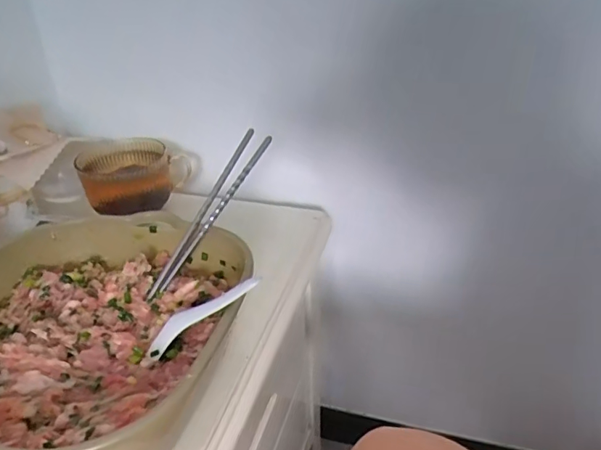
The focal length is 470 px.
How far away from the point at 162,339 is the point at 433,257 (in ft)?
1.36

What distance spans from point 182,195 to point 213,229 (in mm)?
254

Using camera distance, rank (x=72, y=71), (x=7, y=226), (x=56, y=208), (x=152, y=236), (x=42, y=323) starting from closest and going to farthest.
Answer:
(x=42, y=323)
(x=152, y=236)
(x=7, y=226)
(x=56, y=208)
(x=72, y=71)

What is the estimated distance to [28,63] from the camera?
0.65 meters

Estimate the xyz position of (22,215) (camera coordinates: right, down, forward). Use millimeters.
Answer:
(-309, -10, 526)

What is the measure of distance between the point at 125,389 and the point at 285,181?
381mm

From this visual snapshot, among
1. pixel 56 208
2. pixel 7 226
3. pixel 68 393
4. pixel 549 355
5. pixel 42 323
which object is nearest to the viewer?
pixel 68 393

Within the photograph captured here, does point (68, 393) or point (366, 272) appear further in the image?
point (366, 272)

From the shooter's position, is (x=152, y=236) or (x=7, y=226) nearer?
(x=152, y=236)

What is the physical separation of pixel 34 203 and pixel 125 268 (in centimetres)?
25.5

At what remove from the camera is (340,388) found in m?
0.79

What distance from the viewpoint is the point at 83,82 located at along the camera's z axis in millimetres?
650

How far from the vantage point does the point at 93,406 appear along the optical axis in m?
0.29

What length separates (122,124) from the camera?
696 mm

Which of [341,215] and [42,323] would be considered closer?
[42,323]

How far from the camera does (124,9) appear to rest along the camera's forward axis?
21.03 inches

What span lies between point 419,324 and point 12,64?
0.69m

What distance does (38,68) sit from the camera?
2.125ft

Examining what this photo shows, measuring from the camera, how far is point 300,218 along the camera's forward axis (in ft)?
1.91

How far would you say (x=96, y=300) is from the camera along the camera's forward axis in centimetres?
37.0

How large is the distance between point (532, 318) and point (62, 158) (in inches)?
26.21

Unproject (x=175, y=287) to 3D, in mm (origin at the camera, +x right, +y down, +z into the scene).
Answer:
(-101, 50, 381)

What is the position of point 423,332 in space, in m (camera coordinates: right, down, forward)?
(0.188, 0.165, 0.723)
